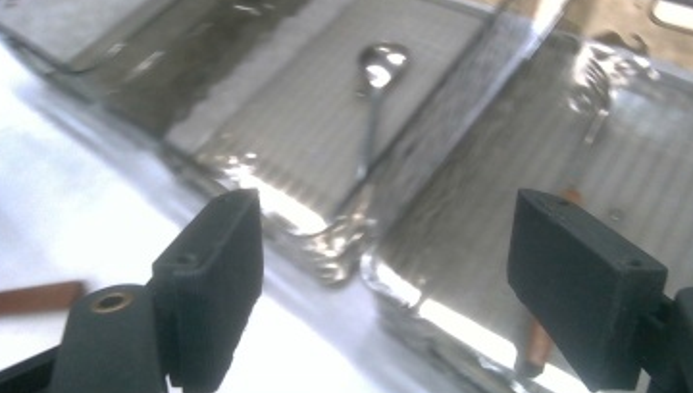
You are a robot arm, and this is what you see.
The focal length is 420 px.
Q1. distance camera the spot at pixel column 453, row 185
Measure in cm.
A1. approximately 21.0 centimeters

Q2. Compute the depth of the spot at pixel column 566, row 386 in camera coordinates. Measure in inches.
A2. approximately 7.8 inches

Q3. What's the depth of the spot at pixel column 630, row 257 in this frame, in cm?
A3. approximately 6.9 centimeters

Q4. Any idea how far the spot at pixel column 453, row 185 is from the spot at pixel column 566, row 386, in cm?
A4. approximately 10.8 centimeters

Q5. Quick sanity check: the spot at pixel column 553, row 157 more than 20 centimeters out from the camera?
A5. yes

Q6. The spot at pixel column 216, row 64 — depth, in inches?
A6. approximately 12.6 inches

